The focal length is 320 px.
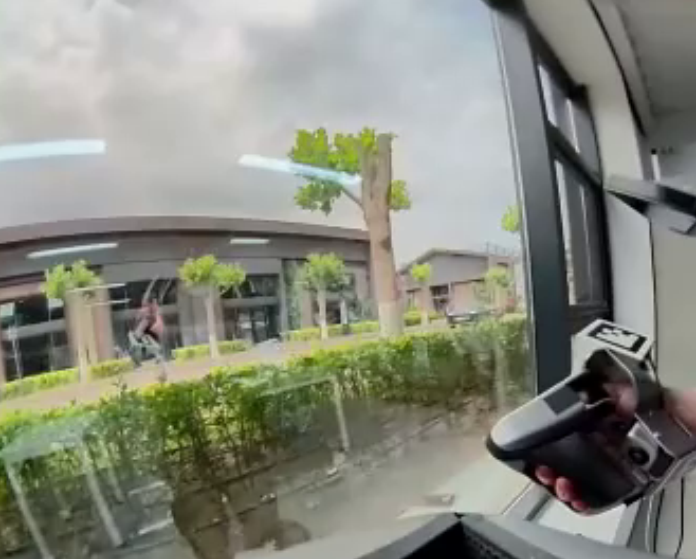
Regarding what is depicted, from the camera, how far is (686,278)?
3.347 feet

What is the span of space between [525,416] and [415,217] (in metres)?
0.680

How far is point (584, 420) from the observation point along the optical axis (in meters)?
0.164

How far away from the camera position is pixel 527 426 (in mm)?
176

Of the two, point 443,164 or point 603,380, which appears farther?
point 443,164

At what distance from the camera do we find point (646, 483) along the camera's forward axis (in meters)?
0.128

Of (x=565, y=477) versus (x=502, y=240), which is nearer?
(x=565, y=477)

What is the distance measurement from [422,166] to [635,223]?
130.5cm

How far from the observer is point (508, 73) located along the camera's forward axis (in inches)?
41.24

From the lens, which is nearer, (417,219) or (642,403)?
(642,403)

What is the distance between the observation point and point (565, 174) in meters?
1.210

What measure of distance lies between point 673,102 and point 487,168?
6.759 feet

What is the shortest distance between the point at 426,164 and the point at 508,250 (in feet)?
1.321

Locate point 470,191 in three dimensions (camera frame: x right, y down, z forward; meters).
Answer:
(0.348, -0.275, 0.921)

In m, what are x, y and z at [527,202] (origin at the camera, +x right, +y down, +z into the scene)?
(0.583, -0.291, 0.987)

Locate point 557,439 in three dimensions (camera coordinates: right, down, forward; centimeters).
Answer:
(14.0, 10.6, 16.6)

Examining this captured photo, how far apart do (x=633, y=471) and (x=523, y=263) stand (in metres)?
0.969

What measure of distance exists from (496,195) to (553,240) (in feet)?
0.783

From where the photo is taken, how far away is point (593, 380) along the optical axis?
189mm

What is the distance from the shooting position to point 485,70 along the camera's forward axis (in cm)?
104.0

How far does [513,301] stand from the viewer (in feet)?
3.175
